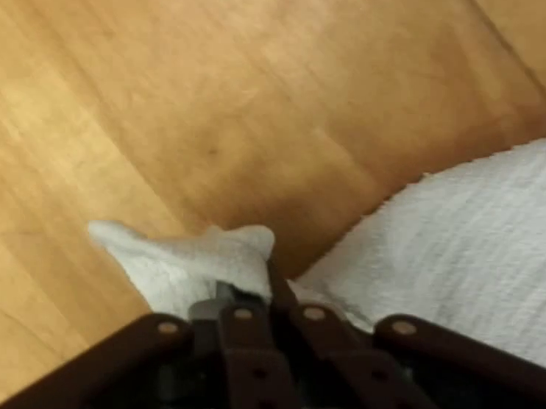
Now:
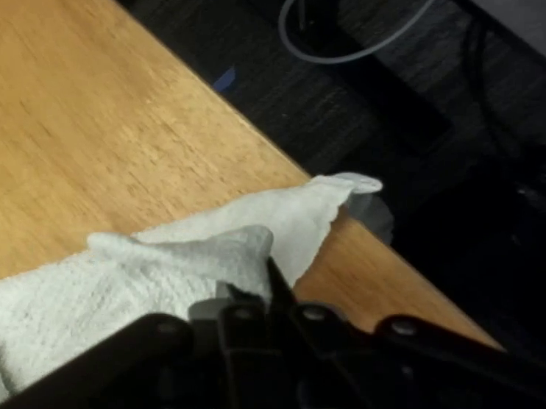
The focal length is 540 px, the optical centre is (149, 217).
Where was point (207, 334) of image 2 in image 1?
on the gripper
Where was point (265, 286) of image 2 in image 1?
on the gripper
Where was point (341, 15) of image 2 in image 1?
out of view
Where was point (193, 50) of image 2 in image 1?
out of view
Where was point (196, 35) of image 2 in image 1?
out of view
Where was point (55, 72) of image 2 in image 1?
out of view
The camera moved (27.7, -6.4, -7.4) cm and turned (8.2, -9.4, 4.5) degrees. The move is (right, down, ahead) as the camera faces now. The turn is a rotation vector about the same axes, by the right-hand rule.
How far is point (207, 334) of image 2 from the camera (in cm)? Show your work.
Same point in image 1: it moves with the camera, so can't triangulate
Depth ≈ 12.7 cm
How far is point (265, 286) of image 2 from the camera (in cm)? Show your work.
Same point in image 1: it moves with the camera, so can't triangulate
Depth ≈ 15.3 cm
